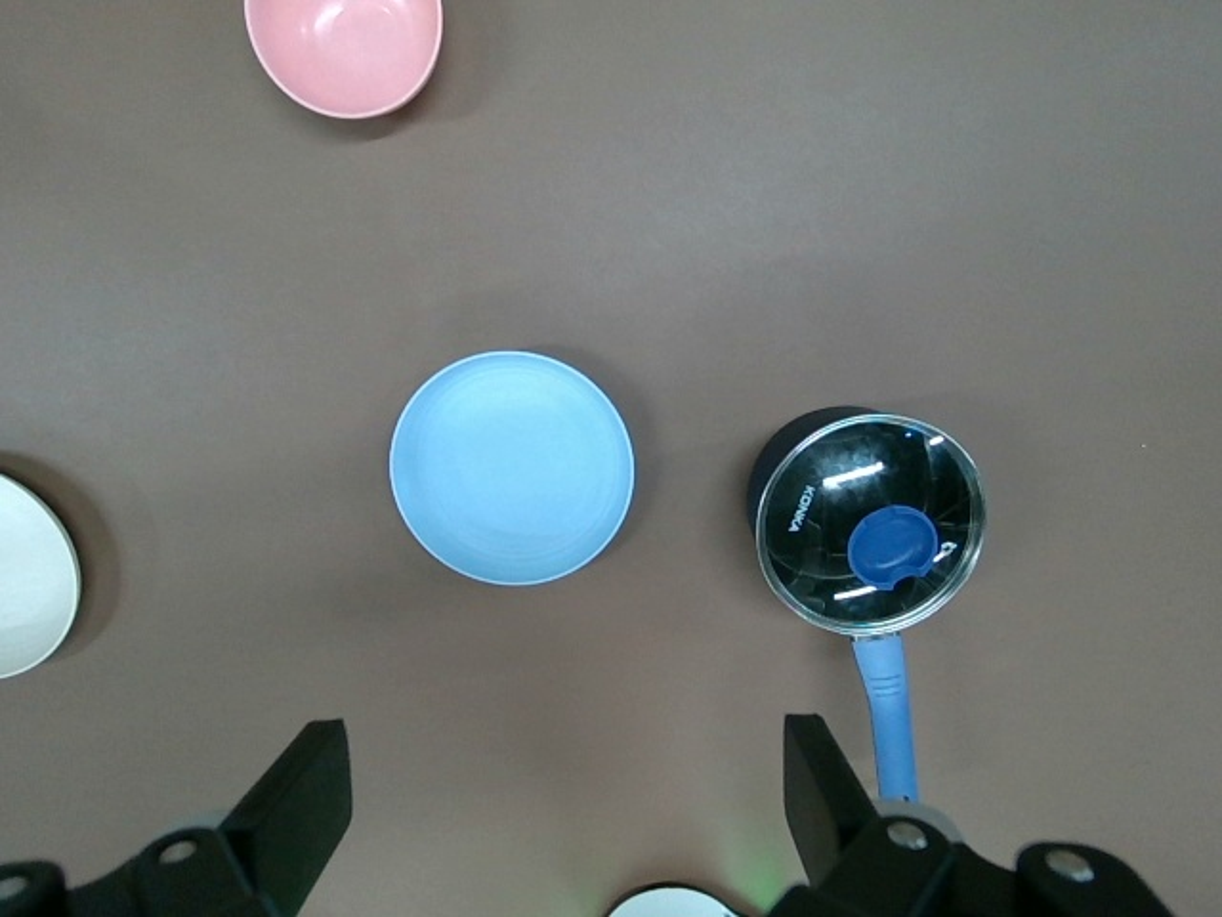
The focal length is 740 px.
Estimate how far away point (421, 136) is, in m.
0.57
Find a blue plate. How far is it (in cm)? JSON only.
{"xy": [514, 469], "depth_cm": 62.6}
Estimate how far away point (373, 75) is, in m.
0.56
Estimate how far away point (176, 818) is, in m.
0.70
